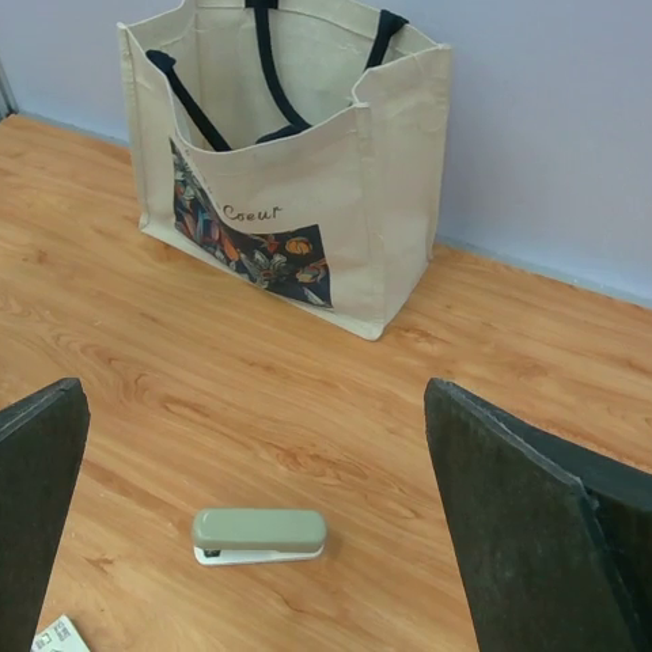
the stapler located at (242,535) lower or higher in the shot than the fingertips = Lower.
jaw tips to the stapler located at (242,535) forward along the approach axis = 8 cm.
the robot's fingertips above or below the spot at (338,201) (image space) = Below.
